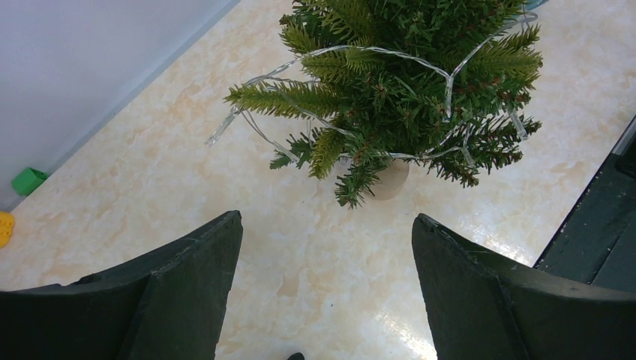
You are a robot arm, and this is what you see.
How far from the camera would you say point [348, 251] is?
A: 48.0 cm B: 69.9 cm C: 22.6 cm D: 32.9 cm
A: 48.0 cm
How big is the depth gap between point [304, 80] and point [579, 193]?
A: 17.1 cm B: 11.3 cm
B: 11.3 cm
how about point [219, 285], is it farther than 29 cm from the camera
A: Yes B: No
B: No
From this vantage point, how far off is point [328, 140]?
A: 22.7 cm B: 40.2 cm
A: 22.7 cm
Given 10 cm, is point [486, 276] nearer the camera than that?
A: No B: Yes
B: Yes
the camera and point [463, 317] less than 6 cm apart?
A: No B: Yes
A: No
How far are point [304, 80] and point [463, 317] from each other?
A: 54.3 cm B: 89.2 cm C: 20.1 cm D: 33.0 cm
A: 54.3 cm
